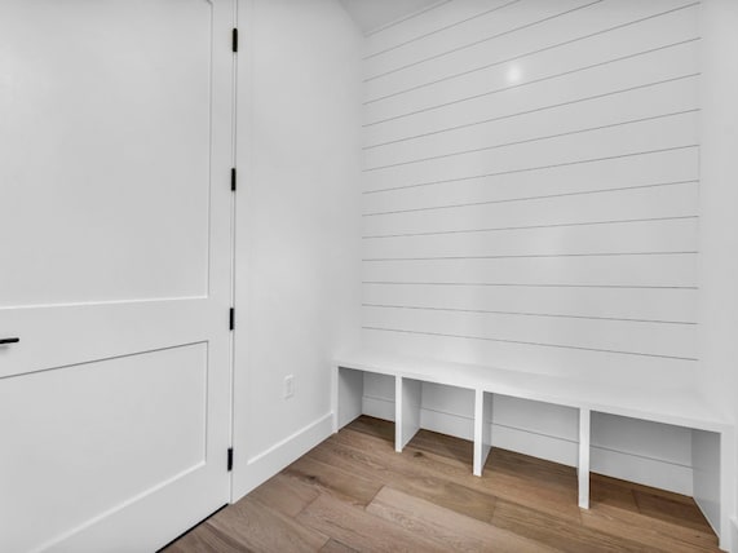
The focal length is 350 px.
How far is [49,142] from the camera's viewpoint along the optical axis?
100 cm

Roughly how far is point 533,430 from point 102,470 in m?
2.08

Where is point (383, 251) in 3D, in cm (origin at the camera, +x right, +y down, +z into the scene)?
(10, -18, 254)

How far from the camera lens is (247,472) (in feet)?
5.35

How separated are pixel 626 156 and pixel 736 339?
0.96 meters

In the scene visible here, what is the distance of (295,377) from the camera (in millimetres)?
1945

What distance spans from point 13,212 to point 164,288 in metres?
0.49

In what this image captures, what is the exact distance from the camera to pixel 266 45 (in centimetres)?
172

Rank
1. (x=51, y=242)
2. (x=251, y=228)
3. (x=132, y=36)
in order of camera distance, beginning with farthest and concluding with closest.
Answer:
(x=251, y=228) → (x=132, y=36) → (x=51, y=242)

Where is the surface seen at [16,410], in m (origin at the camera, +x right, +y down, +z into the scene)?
(-1.01, 0.38, 0.95)

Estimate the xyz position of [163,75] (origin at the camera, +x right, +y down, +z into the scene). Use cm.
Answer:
(-78, -76, 129)

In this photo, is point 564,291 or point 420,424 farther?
point 420,424

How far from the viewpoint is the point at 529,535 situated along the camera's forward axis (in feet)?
4.77

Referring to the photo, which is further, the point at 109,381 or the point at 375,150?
the point at 375,150

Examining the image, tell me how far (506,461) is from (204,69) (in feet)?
8.15

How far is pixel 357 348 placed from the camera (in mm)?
2553

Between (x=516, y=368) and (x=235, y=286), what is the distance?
1.64 meters

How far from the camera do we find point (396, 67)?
2486 mm

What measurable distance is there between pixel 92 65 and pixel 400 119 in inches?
71.9

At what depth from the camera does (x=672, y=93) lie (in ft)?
5.77

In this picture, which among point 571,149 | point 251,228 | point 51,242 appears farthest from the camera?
point 571,149

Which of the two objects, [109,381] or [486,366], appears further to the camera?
[486,366]

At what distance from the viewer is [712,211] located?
161 centimetres
